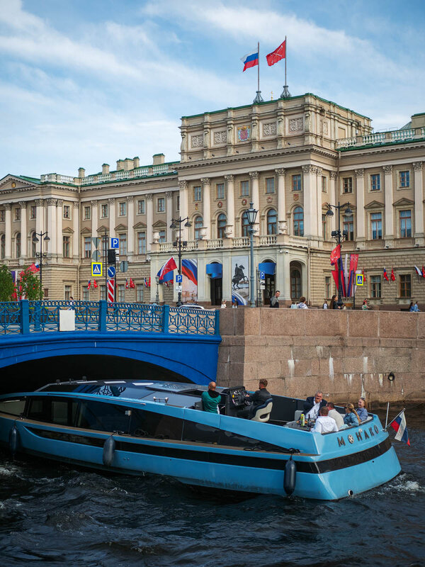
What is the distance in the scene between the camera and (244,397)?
21.9 meters

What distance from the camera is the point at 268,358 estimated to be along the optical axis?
30.1 meters

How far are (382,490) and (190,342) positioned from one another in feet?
36.1

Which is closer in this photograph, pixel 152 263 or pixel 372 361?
pixel 372 361

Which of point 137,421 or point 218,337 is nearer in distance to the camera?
point 137,421

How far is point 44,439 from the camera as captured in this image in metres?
23.1

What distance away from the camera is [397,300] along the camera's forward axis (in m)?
66.1

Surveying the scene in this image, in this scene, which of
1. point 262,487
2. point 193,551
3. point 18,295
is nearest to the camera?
point 193,551

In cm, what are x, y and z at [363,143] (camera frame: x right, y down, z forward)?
(1410, -1304, 7044)

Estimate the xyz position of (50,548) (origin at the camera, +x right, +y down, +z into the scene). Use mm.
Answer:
(-3389, 5554, 15820)

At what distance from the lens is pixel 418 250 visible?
65.8 metres

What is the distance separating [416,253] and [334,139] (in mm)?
13923

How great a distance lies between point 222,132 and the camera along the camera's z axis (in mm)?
74250

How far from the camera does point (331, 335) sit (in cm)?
3256

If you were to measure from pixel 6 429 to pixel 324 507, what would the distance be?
11.6 m

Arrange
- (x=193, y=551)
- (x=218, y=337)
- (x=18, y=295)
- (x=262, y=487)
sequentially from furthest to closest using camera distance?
1. (x=18, y=295)
2. (x=218, y=337)
3. (x=262, y=487)
4. (x=193, y=551)

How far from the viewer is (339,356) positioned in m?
32.6

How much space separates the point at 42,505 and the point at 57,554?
3546 millimetres

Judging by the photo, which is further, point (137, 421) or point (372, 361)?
point (372, 361)

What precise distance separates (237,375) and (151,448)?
931cm

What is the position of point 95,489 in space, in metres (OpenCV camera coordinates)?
(-3.11, 5.48, 20.14)

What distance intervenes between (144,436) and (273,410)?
4.28m

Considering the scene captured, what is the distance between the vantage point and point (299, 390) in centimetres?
3091
